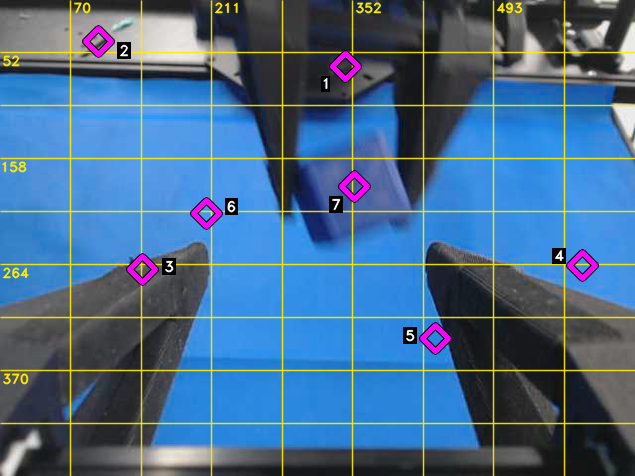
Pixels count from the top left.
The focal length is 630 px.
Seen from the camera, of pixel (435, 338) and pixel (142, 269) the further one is pixel (435, 338).
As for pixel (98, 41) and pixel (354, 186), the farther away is pixel (98, 41).
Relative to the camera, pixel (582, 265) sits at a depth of 49.9 cm.
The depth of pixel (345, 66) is 62.5 cm.
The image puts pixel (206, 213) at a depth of 52.3 cm.
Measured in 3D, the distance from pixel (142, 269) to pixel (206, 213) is 39.1 cm.
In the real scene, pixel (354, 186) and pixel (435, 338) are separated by 28.4 cm, point to point.
